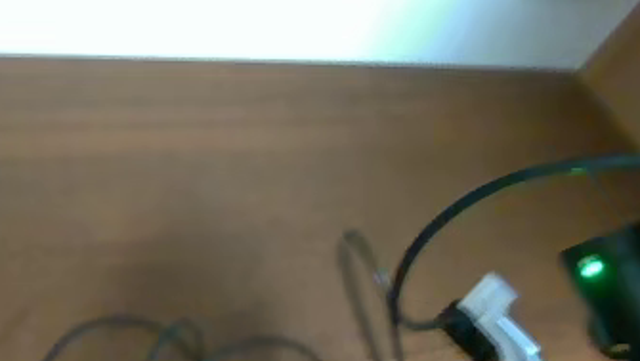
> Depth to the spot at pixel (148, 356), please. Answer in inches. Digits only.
19.0
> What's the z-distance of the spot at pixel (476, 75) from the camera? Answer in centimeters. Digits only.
97.2
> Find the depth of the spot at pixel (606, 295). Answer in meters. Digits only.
0.360
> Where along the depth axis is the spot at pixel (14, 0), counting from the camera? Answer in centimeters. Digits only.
59.5
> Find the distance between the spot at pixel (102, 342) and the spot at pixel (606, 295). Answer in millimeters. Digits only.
353
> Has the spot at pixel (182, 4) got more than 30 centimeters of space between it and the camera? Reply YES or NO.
YES
